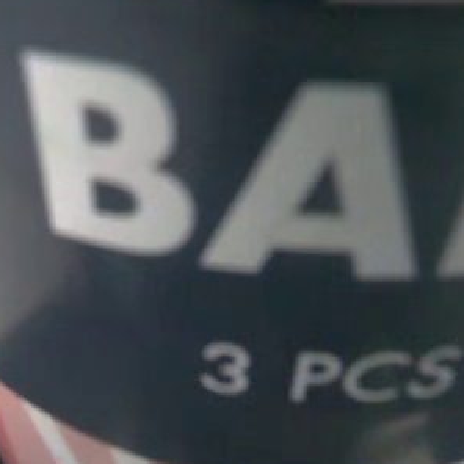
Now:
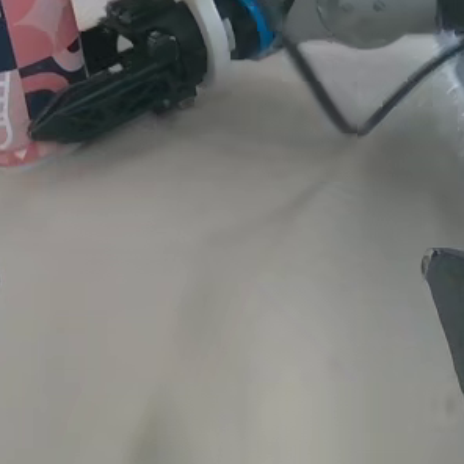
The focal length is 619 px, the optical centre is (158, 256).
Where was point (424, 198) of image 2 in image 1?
out of view
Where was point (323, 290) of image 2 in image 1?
out of view
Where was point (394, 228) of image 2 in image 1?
out of view
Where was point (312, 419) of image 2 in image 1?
out of view
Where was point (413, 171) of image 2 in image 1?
out of view
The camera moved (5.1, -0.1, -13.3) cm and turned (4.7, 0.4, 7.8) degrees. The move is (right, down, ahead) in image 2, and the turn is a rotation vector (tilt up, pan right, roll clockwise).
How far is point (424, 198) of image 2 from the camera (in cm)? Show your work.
Match in image 1: out of view, so can't triangulate
Depth by eye ≈ 28.2 cm
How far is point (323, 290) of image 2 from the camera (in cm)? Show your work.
Match in image 1: out of view, so can't triangulate
Depth by eye ≈ 23.8 cm
